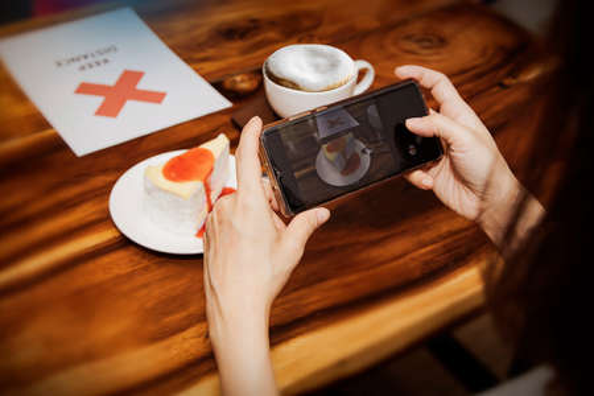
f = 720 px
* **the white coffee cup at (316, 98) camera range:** 76.8 centimeters
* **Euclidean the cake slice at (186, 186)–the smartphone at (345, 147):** 16.4 centimeters
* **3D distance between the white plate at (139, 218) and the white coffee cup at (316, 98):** 22.4 centimeters
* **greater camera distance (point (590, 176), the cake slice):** the cake slice
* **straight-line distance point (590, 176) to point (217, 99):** 48.6 centimeters
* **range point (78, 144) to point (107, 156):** 3.9 centimeters
